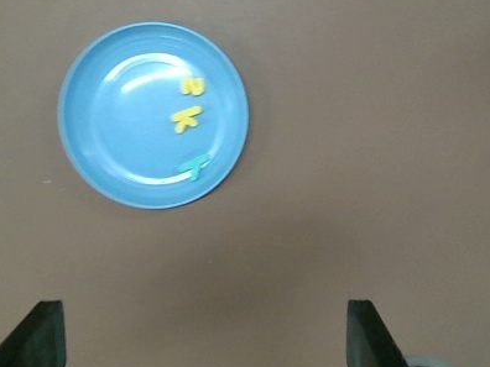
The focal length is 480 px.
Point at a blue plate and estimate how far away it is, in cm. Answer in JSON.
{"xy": [152, 106], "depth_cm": 52.3}
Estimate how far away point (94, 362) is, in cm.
54.5
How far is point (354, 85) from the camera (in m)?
0.538
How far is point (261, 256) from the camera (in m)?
0.545
